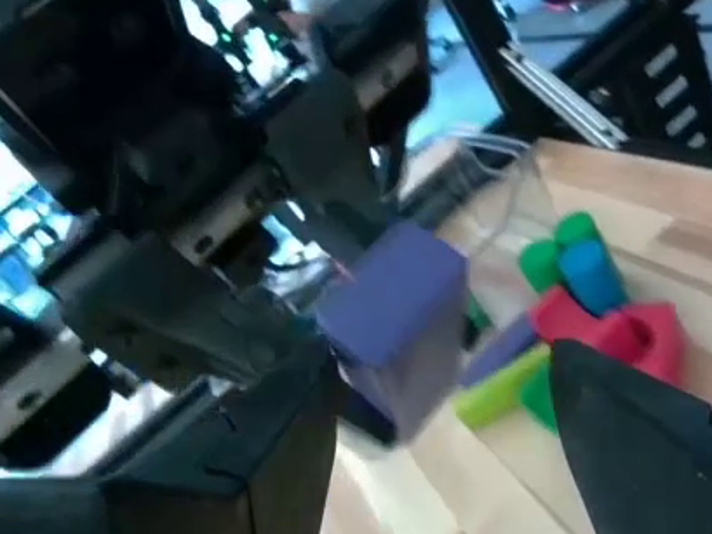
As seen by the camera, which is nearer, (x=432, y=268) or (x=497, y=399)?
(x=432, y=268)

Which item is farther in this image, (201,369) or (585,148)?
(585,148)

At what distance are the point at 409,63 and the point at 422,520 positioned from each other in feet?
0.931

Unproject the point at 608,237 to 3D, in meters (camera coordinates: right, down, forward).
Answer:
(0.201, -0.024, 0.436)

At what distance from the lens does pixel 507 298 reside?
457 millimetres

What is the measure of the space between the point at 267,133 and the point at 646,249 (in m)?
0.346

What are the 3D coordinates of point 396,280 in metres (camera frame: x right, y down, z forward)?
(0.006, 0.002, 0.079)

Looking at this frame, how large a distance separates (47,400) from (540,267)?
0.301 meters

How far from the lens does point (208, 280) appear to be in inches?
5.72

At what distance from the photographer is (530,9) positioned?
10.618 feet

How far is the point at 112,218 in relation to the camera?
152 mm

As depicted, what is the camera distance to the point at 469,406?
370 mm

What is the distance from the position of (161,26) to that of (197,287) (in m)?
0.065

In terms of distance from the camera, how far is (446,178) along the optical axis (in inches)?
23.97

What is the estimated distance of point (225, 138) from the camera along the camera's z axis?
161 millimetres

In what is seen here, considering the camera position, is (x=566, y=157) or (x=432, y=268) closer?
(x=432, y=268)

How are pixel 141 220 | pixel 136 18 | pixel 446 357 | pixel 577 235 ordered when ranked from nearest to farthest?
pixel 446 357, pixel 136 18, pixel 141 220, pixel 577 235

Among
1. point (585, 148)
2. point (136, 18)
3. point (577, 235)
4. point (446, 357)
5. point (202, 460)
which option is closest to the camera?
point (202, 460)

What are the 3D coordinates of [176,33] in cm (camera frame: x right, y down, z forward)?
(-4.6, -6.0, 14.7)

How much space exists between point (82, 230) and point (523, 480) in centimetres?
28.4

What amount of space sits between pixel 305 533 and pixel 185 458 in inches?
1.10

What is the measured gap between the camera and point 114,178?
0.500 ft

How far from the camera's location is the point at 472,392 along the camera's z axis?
0.374 metres
